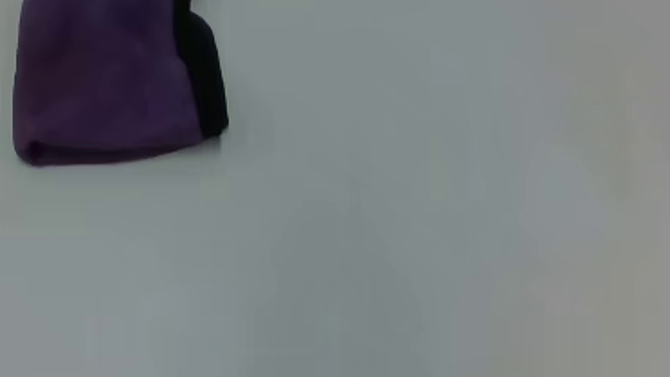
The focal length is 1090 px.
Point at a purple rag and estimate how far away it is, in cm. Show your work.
Location: (117, 64)
Edges: (16, 58), (216, 52)
Apparent size = sqrt((216 - 16)^2 + (58 - 52)^2) = 200 px
Physical size ≈ 10.7 cm
Distance from the camera = focal length * physical size / apparent size = 1090 * 10.7 / 200 = 58.3 cm
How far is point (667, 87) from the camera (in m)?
0.594
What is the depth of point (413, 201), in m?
0.554
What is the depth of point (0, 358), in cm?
50.6
